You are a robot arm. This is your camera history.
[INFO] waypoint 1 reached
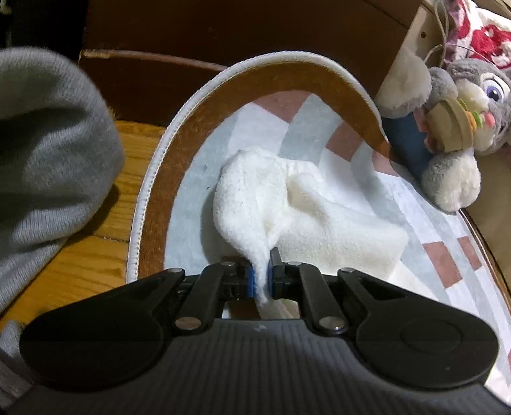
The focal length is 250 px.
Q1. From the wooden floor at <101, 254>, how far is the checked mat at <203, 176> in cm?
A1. 9.1cm

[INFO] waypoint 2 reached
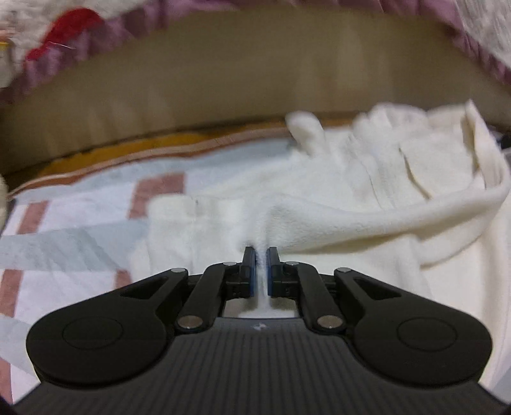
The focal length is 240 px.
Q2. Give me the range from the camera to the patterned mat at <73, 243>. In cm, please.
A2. 22.6cm

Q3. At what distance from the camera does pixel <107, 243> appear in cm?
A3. 22.6cm

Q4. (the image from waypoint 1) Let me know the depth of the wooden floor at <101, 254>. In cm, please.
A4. 14.2cm

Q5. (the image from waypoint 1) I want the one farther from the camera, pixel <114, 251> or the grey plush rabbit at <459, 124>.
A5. The grey plush rabbit at <459, 124>

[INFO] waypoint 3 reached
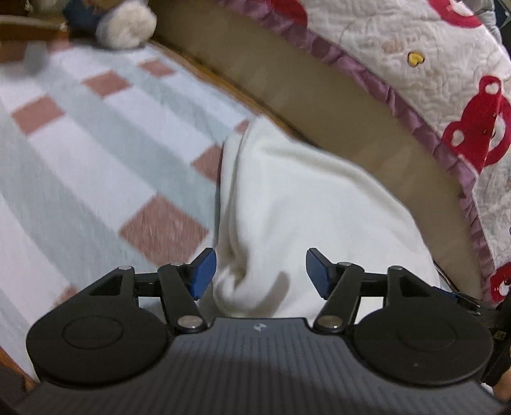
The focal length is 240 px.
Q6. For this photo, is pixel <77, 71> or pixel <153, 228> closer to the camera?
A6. Pixel <153, 228>

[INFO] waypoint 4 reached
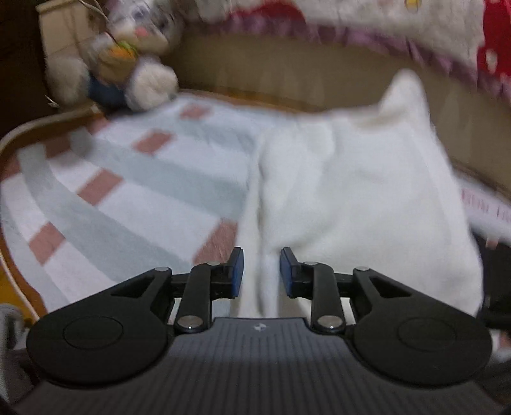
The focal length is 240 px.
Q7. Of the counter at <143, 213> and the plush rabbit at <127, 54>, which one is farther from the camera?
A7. The plush rabbit

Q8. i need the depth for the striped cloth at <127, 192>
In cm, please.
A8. 31.5cm

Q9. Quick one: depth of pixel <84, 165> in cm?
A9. 35.4cm

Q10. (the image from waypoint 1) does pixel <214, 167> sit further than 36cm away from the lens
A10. No

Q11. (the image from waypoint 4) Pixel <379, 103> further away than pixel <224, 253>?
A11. Yes

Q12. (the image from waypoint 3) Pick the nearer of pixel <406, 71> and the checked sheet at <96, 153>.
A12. The checked sheet at <96, 153>

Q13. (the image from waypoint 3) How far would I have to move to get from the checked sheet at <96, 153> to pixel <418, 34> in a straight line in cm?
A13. 60.1cm

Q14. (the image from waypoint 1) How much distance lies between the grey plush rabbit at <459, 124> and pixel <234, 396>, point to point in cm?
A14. 44.5cm

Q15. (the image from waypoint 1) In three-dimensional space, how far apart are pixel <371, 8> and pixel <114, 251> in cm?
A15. 33.9cm

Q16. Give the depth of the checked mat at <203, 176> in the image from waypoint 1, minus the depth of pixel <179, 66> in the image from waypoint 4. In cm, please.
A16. -41.6cm

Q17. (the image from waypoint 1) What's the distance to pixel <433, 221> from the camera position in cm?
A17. 30.5cm

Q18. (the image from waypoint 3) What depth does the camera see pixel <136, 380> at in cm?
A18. 3.6cm

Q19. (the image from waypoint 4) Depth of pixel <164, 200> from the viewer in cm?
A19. 30.8cm

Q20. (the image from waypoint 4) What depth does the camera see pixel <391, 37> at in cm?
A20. 31.7cm

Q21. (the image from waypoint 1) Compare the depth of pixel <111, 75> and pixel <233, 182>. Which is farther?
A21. Pixel <111, 75>

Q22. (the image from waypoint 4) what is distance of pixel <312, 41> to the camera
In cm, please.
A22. 40.3cm

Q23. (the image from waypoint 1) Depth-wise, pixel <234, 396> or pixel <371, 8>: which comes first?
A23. Pixel <234, 396>

